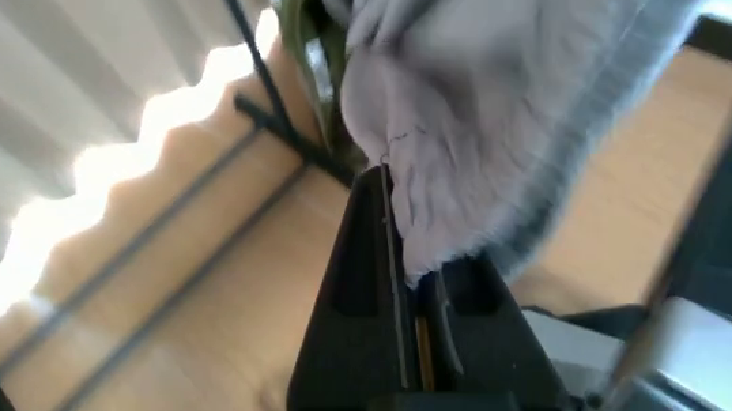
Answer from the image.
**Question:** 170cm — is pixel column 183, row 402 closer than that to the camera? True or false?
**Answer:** True.

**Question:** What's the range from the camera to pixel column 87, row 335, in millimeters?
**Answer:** 805mm.

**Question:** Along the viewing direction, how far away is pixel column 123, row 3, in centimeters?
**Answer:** 79.9cm.

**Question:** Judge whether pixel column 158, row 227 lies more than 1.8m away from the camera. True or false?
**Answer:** False.

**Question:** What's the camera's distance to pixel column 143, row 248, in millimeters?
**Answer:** 874mm.

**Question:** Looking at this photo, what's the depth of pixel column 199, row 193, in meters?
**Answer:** 0.917m.

